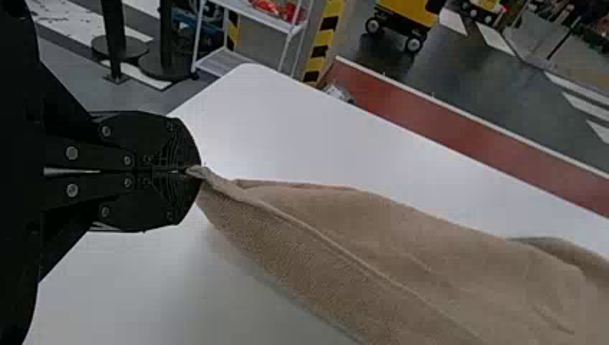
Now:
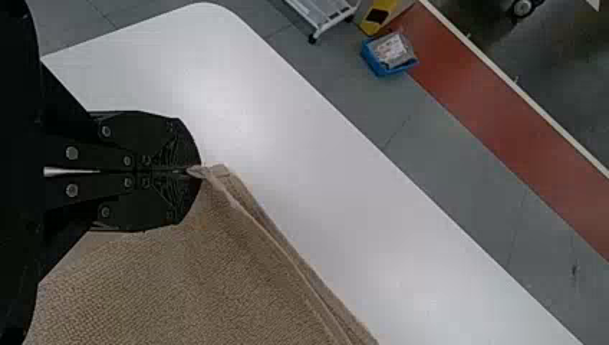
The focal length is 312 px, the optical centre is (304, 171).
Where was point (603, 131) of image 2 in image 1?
[512, 115]
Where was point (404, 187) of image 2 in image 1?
[396, 129]
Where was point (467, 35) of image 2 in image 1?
[383, 73]
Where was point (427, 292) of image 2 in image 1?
[434, 172]
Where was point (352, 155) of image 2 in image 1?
[361, 119]
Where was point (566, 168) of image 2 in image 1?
[499, 148]
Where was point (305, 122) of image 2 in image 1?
[328, 108]
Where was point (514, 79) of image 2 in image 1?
[431, 94]
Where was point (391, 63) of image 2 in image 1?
hidden
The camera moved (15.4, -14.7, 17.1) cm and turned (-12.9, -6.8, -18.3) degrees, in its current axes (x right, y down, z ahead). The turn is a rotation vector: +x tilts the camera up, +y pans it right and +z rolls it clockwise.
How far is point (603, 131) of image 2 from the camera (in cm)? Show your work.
In image 1: (512, 115)
Lens distortion: small
With the camera's turn undone = (512, 115) rotated by (12.9, 6.8, 18.3) degrees = (602, 117)
Parallax in y = 117 - 131 = -14 px
Pixels from centre = 117 - 171 = -54 px
Depth = (focal length × move down - pixels from centre × move ahead) / parallax = (312 × (-14.7) - (-54) × 17.1) / (-14) = (-4586.4 - (-923.4)) / (-14) = -3663 / (-14) = 261.6 cm
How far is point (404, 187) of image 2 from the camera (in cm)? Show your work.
In image 1: (396, 129)
Lens distortion: small
With the camera's turn undone = (396, 129) rotated by (12.9, 6.8, 18.3) degrees = (464, 93)
Parallax in y = 93 - 187 = -94 px
Pixels from centre = 93 - 171 = -78 px
Depth = (focal length × move down - pixels from centre × move ahead) / parallax = (312 × (-14.7) - (-78) × 17.1) / (-94) = (-4586.4 - (-1333.8)) / (-94) = -3252.6 / (-94) = 34.6 cm
